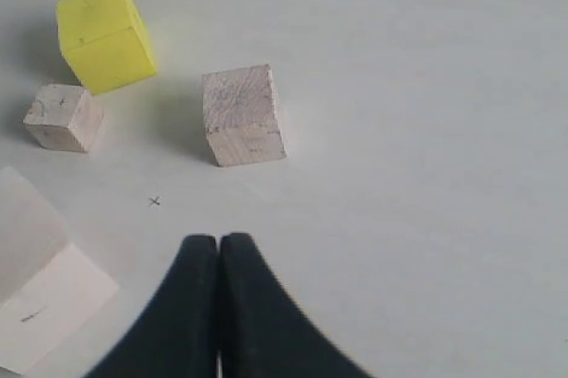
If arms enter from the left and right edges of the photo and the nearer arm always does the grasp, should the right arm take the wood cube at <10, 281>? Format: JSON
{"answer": "no"}

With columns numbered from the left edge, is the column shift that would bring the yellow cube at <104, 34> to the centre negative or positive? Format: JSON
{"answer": "positive"}

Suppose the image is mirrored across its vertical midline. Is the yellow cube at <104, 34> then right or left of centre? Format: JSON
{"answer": "right"}

